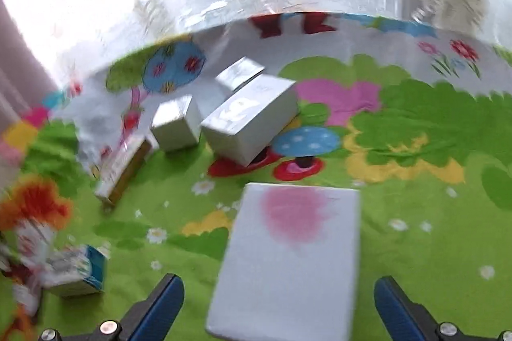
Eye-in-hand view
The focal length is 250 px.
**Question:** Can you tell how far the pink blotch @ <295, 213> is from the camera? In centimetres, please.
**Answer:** Depth: 13.1 centimetres.

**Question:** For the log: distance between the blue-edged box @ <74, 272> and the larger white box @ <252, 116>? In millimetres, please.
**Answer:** Roughly 197 millimetres.

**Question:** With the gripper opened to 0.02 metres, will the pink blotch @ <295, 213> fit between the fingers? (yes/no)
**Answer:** no

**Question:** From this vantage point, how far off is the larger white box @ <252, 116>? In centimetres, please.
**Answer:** Somewhere near 18.3 centimetres.

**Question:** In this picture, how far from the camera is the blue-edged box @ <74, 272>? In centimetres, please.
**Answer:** Looks like 14.8 centimetres.

